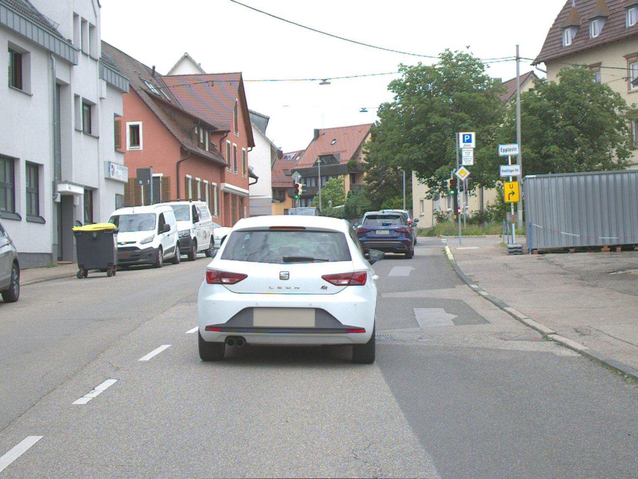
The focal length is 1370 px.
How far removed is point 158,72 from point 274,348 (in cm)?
6199

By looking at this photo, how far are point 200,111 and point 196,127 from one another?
798 millimetres

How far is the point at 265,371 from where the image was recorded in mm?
12659

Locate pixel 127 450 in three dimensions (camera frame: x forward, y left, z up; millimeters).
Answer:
(8681, 1219, -1332)

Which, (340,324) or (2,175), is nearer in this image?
(340,324)

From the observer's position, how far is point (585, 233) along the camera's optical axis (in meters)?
38.0

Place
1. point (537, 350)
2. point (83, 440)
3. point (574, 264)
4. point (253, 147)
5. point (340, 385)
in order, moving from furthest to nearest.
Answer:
1. point (253, 147)
2. point (574, 264)
3. point (537, 350)
4. point (340, 385)
5. point (83, 440)

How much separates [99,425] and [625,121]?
61.1 meters

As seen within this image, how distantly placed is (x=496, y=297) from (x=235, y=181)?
5100 centimetres

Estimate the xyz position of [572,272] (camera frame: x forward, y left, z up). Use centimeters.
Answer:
(2963, -549, -71)

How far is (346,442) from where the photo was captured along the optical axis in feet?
29.8

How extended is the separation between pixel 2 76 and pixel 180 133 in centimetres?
2702

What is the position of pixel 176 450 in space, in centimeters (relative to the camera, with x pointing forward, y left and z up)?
(859, 90, -132)

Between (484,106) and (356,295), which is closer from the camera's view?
(356,295)

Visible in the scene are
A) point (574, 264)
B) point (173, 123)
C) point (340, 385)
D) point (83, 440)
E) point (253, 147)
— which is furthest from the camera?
point (253, 147)

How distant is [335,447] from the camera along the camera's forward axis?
882cm

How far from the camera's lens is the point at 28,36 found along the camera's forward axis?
39.6 meters

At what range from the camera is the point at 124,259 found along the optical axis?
34089 millimetres

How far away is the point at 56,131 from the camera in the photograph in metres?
42.2

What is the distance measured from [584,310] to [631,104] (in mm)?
51487

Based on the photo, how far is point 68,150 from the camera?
42.9 metres

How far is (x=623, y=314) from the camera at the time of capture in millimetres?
18319

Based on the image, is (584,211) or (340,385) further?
(584,211)
